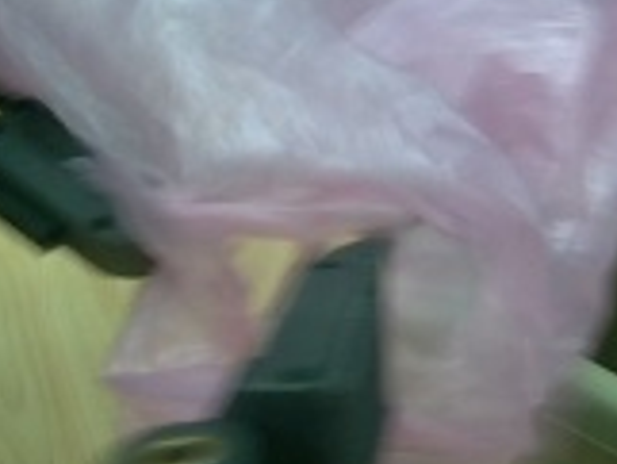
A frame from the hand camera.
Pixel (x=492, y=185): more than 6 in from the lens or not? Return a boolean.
False
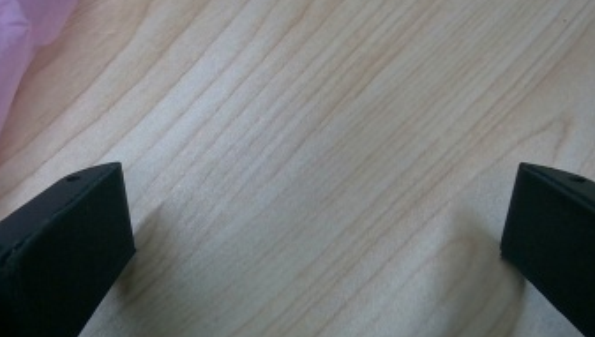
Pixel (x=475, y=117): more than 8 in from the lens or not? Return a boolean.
False
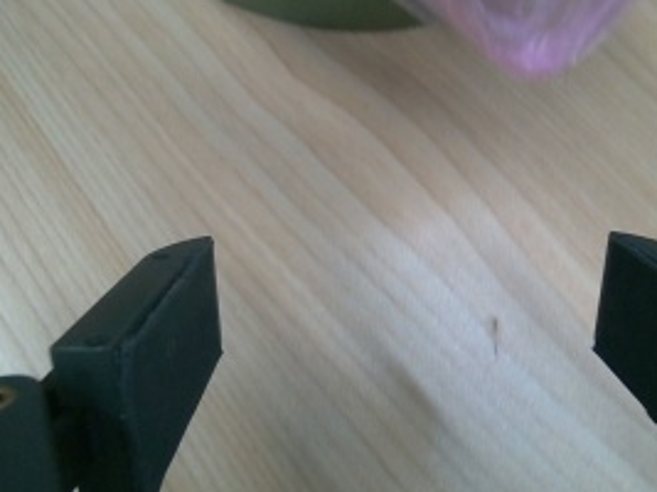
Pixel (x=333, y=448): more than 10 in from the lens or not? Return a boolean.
False
